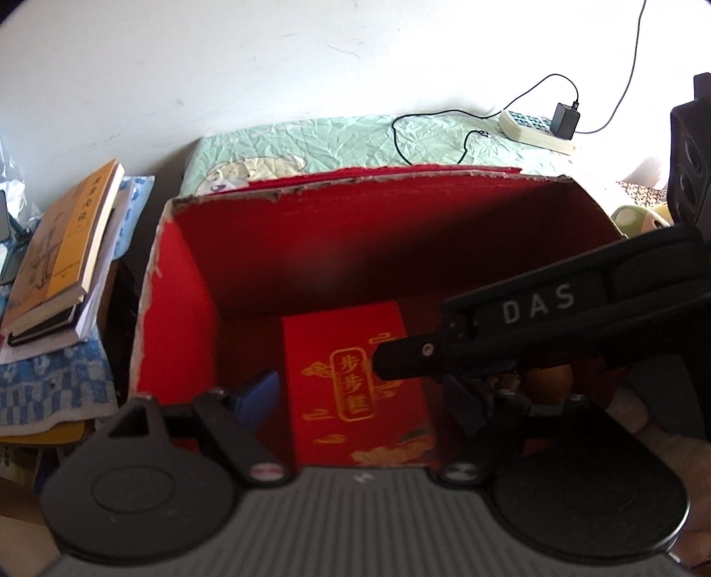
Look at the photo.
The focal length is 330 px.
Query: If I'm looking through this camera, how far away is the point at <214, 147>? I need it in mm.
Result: Maybe 454 mm.
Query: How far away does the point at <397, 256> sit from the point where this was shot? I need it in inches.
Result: The point at <397, 256> sits about 9.9 in away.
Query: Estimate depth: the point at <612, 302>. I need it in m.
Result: Its depth is about 0.062 m.
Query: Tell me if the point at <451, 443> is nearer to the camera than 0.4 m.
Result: yes
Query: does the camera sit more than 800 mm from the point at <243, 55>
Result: no
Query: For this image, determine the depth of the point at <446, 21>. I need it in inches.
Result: The point at <446, 21> sits about 16.5 in away.
